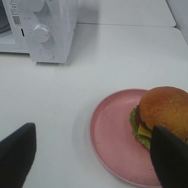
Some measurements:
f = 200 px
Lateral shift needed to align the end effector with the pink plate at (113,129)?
Probably 0.039 meters right.
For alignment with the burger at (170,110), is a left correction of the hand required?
No.
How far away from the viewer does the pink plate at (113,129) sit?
Looks like 0.383 meters.
